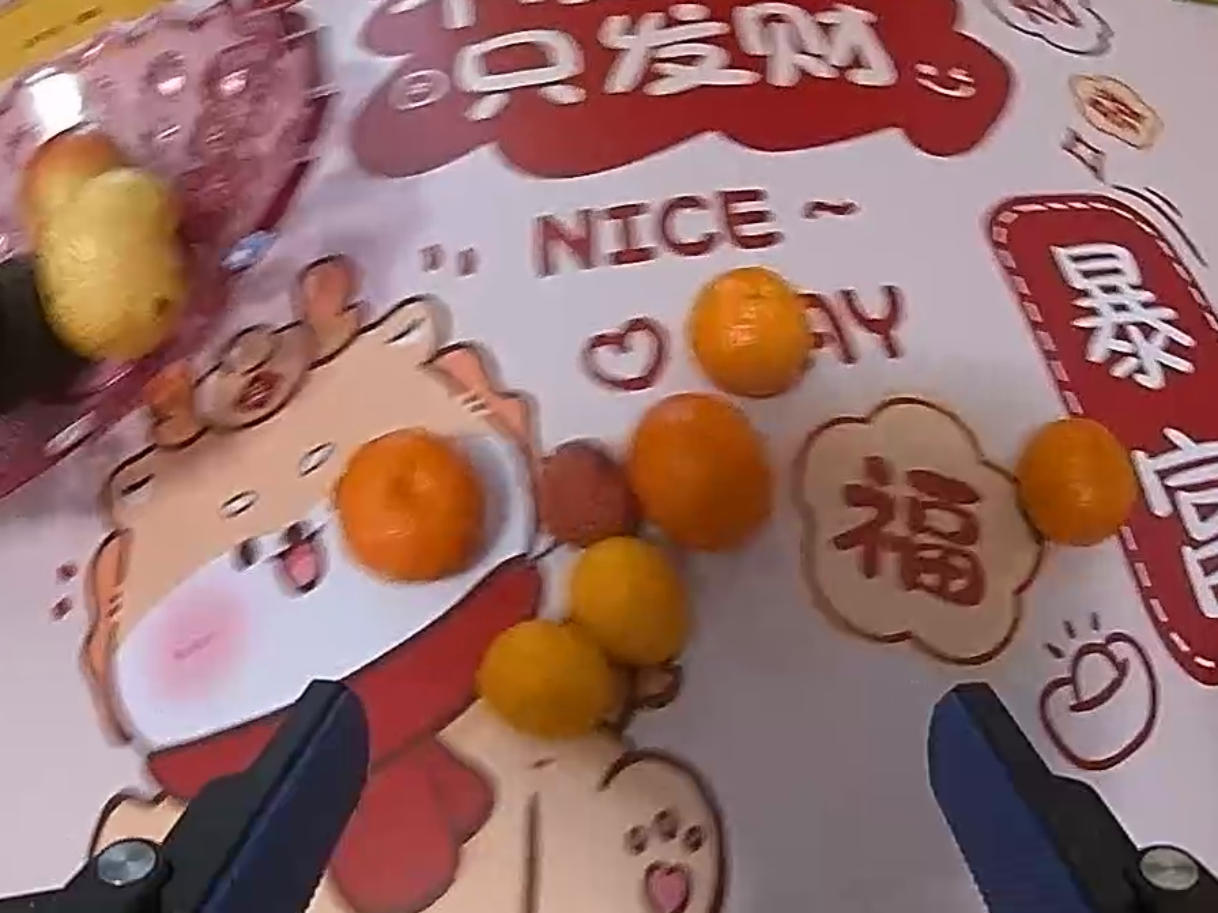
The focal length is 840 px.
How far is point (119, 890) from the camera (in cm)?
6.6
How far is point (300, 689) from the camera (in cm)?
23.8
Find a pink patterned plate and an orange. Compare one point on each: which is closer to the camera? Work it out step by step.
Pink patterned plate: pixel (217, 100), depth ≈ 32.3 cm
Orange: pixel (406, 500), depth ≈ 22.6 cm
Compare the depths: 22.6 < 32.3
Closer to the camera: orange
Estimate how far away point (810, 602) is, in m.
0.243
